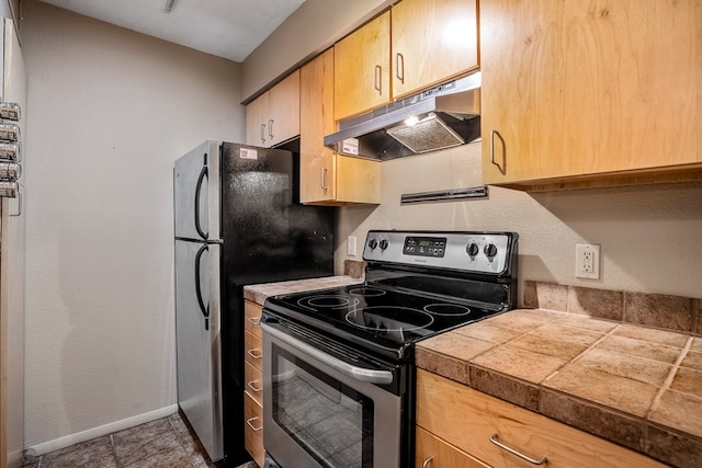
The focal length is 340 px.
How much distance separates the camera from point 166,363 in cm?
240

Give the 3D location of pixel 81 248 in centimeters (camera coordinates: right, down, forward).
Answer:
(-164, 9, 209)

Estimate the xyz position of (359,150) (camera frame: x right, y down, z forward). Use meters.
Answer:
(0.04, -0.43, 1.77)

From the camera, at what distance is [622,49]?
85cm

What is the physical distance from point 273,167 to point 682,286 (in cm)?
181

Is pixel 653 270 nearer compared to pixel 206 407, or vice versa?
pixel 653 270

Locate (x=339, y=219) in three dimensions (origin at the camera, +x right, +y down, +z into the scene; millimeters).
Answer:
(-76, -94, 2275)

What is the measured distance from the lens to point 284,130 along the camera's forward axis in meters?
2.19

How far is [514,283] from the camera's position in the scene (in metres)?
1.35

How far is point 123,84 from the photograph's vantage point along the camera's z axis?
7.30 ft

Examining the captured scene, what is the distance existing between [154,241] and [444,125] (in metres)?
2.02

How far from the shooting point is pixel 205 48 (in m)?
2.50

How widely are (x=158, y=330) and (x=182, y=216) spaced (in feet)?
2.73

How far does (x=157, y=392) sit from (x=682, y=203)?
2.92 meters

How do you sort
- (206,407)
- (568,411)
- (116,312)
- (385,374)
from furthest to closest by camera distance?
(116,312) > (206,407) > (385,374) > (568,411)

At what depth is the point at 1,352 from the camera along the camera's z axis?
128cm

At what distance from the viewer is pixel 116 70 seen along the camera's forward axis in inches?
86.8

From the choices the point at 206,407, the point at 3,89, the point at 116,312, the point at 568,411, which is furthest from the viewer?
the point at 116,312

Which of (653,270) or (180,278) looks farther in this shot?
(180,278)

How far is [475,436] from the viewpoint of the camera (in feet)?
2.59

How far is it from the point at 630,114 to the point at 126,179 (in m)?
2.56

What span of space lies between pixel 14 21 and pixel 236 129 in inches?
50.8

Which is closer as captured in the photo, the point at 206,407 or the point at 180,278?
the point at 206,407
